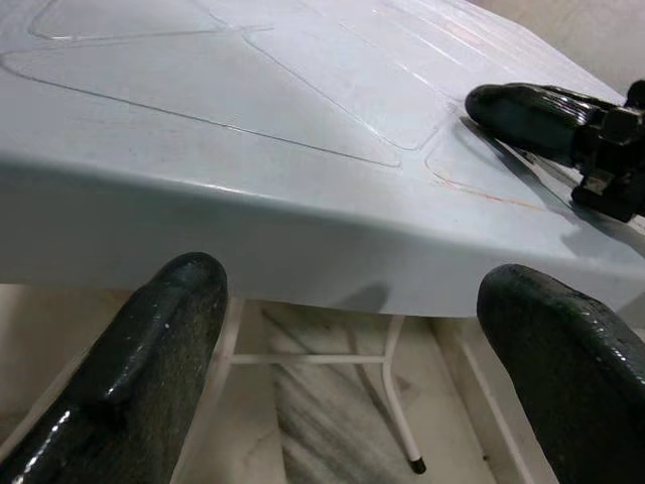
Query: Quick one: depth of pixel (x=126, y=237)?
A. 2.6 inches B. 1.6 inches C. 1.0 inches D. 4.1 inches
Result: D. 4.1 inches
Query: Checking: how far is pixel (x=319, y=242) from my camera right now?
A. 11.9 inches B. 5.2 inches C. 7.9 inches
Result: B. 5.2 inches
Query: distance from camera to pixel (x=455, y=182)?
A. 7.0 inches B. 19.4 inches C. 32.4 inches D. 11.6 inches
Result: A. 7.0 inches
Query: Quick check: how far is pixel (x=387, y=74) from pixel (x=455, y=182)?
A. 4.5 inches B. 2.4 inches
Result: A. 4.5 inches
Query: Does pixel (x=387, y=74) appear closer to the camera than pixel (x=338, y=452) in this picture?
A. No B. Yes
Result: B. Yes
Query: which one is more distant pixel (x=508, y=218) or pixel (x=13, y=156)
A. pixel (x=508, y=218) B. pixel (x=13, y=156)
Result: A. pixel (x=508, y=218)
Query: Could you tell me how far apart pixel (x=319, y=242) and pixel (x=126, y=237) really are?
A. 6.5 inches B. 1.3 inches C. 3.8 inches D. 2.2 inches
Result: D. 2.2 inches
